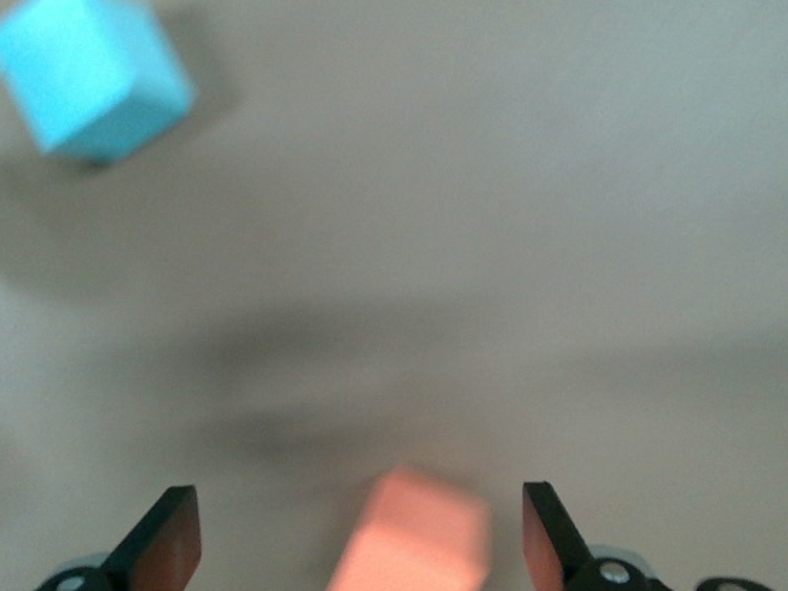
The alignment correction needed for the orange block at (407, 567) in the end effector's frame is 0.016m right and 0.087m down.
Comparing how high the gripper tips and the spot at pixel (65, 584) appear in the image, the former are higher.
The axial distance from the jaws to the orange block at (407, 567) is 0.094m.
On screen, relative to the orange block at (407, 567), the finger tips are higher.
